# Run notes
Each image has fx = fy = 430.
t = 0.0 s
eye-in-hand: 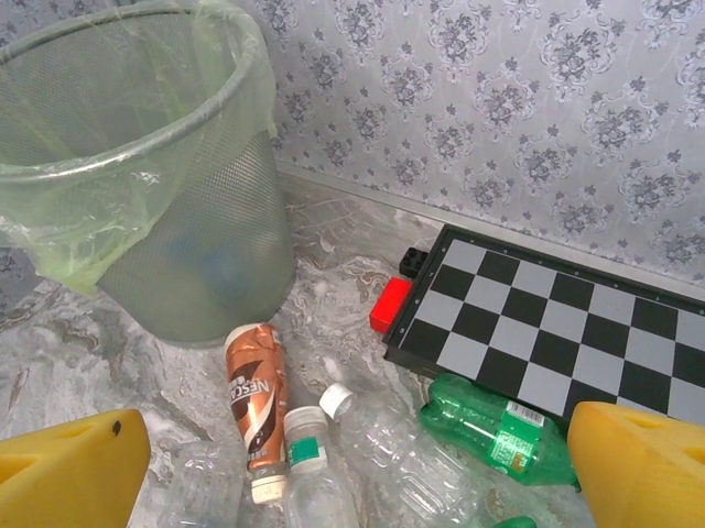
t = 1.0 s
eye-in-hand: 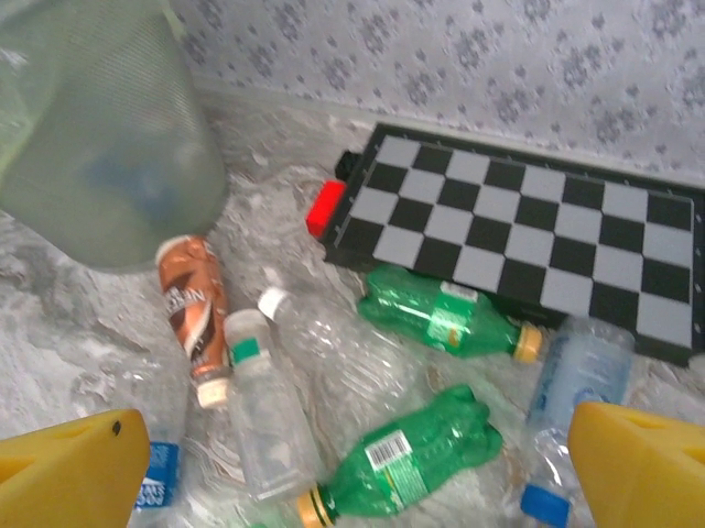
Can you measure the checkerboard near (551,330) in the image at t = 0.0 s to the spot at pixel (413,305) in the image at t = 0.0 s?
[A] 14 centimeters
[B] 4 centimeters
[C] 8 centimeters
[A]

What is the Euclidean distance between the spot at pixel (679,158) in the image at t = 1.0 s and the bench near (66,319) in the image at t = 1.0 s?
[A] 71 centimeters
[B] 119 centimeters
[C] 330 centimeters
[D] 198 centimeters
[A]

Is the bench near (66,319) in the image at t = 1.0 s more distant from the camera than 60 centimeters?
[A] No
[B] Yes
[A]

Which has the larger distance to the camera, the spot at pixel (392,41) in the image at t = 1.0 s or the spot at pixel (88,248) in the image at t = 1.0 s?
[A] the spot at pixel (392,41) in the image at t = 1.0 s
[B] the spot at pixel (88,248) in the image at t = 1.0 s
[A]

